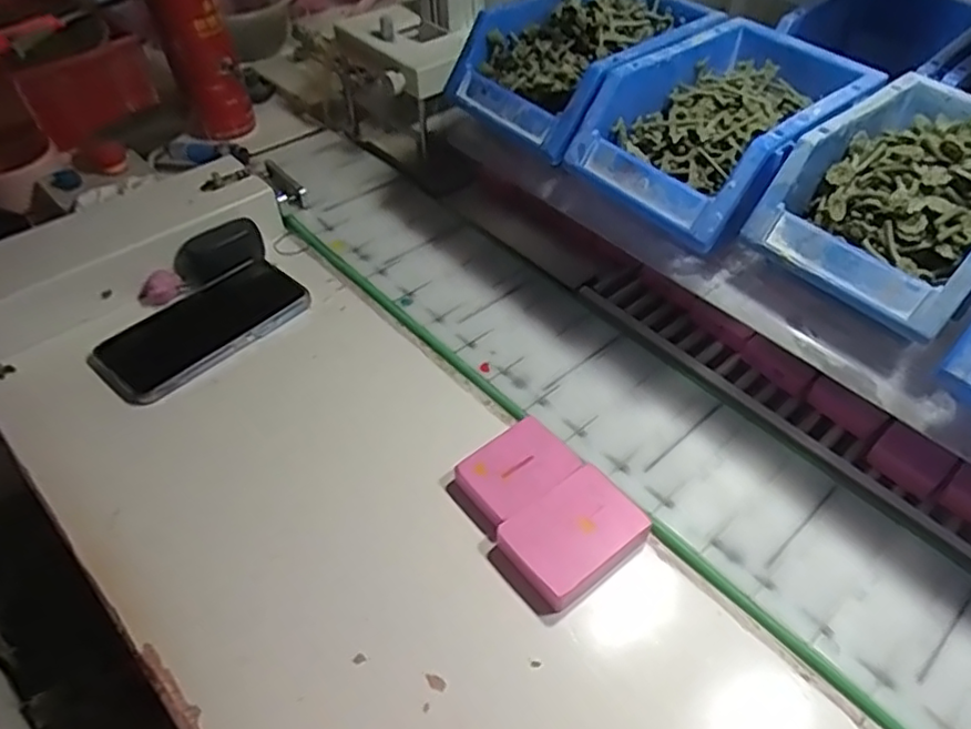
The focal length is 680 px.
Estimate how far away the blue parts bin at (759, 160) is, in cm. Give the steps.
Edge pixels: (564, 160), (886, 77)
Physical size across the view: about 22.0 cm
Apparent size = sqrt((886 - 564)^2 + (160 - 77)^2) = 333 px
Depth = focal length * physical size / apparent size = 680 * 22.0 / 333 = 44.9 cm
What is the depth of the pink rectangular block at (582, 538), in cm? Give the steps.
Edge pixels: (521, 576), (621, 491)
Physical size across the view: about 7.9 cm
Apparent size = sqrt((621 - 521)^2 + (576 - 491)^2) = 131 px
Depth = focal length * physical size / apparent size = 680 * 7.9 / 131 = 41.0 cm
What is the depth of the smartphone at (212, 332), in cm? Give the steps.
Edge pixels: (108, 386), (295, 280)
Physical size across the view: about 16.5 cm
Apparent size = sqrt((295 - 108)^2 + (386 - 280)^2) = 215 px
Depth = focal length * physical size / apparent size = 680 * 16.5 / 215 = 52.2 cm
